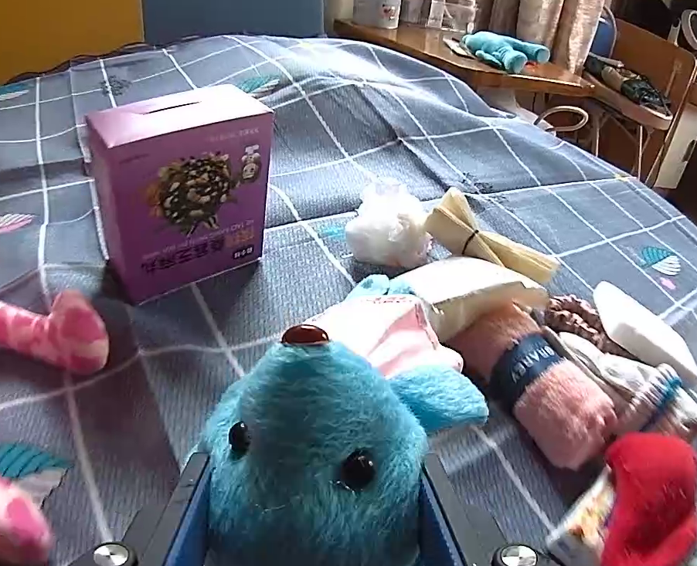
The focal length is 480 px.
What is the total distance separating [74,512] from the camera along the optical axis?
174 mm

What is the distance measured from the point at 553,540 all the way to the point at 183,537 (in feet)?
0.63

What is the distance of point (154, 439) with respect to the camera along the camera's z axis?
21.4 cm

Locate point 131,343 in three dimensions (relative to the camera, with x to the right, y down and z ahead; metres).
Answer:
(-0.122, 0.032, 0.248)

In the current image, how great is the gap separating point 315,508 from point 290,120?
1.595 feet

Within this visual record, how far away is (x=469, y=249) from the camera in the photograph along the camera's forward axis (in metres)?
0.32

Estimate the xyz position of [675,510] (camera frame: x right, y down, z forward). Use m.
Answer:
(0.157, 0.100, 0.165)

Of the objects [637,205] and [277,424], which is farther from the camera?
[637,205]

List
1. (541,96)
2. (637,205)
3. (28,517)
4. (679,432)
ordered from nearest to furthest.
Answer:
1. (28,517)
2. (679,432)
3. (637,205)
4. (541,96)

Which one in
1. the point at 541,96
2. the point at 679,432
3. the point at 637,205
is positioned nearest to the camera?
the point at 679,432

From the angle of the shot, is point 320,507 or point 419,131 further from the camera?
point 419,131

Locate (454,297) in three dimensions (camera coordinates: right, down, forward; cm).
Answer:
(6.0, 0.8, 26.6)

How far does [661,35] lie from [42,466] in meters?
2.57

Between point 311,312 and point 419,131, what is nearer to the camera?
point 311,312

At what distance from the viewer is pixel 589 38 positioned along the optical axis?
1.39 m

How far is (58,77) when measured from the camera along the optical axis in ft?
1.87

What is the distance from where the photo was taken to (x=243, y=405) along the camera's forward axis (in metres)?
0.10

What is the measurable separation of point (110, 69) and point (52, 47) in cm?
17.9

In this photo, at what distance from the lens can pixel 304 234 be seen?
1.220 feet

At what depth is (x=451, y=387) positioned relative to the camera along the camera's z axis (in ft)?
0.44

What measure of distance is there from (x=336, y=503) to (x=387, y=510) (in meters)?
0.01

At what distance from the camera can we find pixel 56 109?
20.18 inches

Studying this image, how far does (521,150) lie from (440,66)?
43.9 cm
